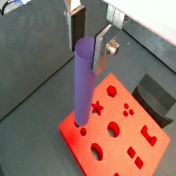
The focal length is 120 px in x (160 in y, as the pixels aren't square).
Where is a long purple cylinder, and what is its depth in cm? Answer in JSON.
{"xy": [82, 84], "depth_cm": 17.7}
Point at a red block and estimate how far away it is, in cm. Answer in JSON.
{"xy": [125, 137], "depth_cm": 32.8}
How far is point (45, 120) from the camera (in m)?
0.388
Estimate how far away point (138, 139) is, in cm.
32.7
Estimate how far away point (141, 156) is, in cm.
30.9
